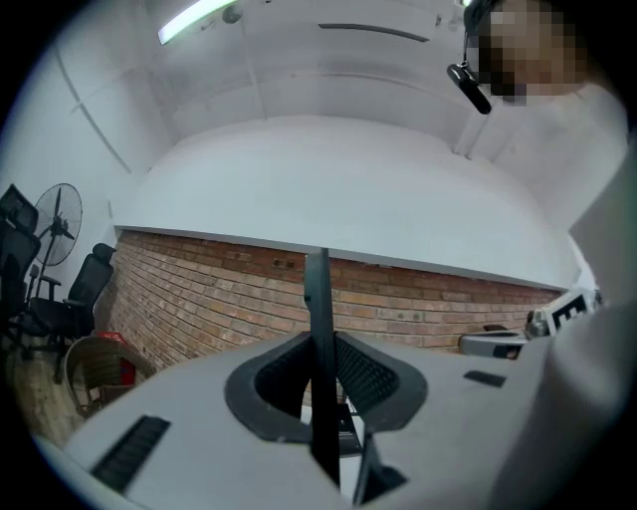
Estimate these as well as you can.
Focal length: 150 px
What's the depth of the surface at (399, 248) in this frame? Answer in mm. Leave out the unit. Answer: 613
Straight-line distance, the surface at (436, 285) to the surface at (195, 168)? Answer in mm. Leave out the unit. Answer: 2002
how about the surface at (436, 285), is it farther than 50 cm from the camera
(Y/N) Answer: Y
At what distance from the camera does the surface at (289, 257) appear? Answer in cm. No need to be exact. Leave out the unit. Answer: 77
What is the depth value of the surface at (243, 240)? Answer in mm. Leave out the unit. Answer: 707
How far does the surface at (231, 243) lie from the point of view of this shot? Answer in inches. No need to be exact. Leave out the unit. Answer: 32
